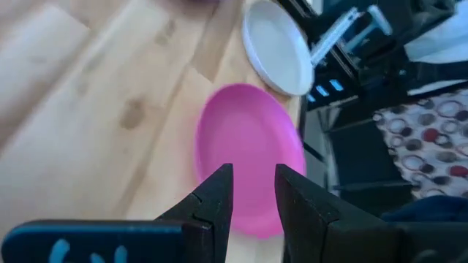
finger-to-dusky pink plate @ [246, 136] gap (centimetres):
22.5
